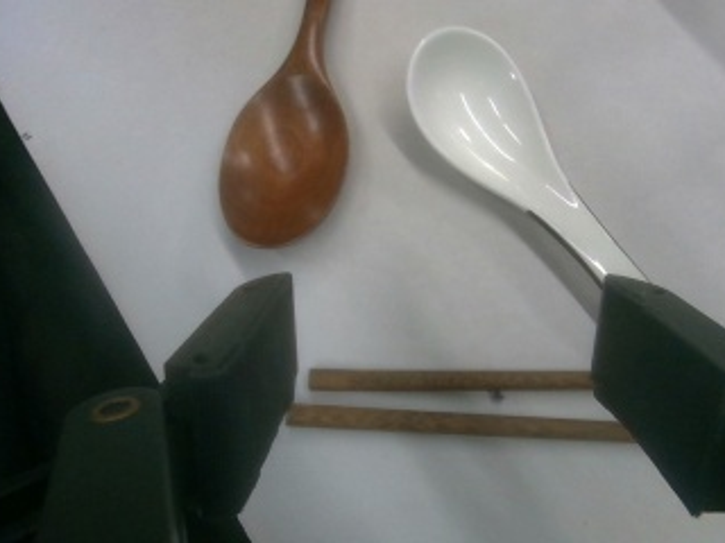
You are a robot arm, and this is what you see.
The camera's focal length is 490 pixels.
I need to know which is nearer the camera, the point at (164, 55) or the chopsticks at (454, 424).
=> chopsticks at (454, 424)
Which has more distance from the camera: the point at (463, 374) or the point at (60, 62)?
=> point at (60, 62)
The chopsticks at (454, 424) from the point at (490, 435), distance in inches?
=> 0.5
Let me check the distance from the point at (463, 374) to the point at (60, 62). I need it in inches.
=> 7.3
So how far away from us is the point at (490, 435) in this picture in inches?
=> 6.0
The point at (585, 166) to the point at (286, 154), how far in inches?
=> 4.2
